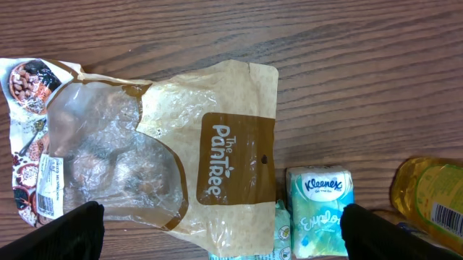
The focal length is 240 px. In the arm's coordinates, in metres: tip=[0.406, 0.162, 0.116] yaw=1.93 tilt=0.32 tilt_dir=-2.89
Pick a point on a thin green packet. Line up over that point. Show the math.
Thin green packet: at (282, 245)
Going straight down, the gripper lands at: (225, 163)
Error right in the picture ≈ 0.048 m
Error up in the picture ≈ -0.074 m
Picture right, in the arm's axes = (cos(yaw), sin(yaw)) = (cos(1.93), sin(1.93)) = (-0.352, 0.936)
Picture up, in the arm's axes = (-sin(yaw), cos(yaw)) = (-0.936, -0.352)
Move = error right × picture right + error up × picture up = 0.048 × (-0.352, 0.936) + (-0.074) × (-0.936, -0.352) = (0.052, 0.071) m
New position = tip + move = (0.406, 0.162) + (0.052, 0.071) = (0.458, 0.233) m
Distance to move = √(0.052² + 0.071²) = 0.088 m
Lined up already (within 0.02 m)? 0.088 ≥ 0.02, so no
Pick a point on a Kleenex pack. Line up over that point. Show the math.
Kleenex pack: at (319, 185)
Going straight down, the gripper lands at: (225, 163)
Error right in the picture ≈ 0.077 m
Error up in the picture ≈ -0.022 m
Picture right, in the arm's axes = (cos(yaw), sin(yaw)) = (cos(1.93), sin(1.93)) = (-0.352, 0.936)
Picture up, in the arm's axes = (-sin(yaw), cos(yaw)) = (-0.936, -0.352)
Move = error right × picture right + error up × picture up = 0.077 × (-0.352, 0.936) + (-0.022) × (-0.936, -0.352) = (-0.007, 0.080) m
New position = tip + move = (0.406, 0.162) + (-0.007, 0.080) = (0.399, 0.242) m
Distance to move = √((-0.007)² + 0.080²) = 0.080 m
Lined up already (within 0.02 m)? 0.080 ≥ 0.02, so no
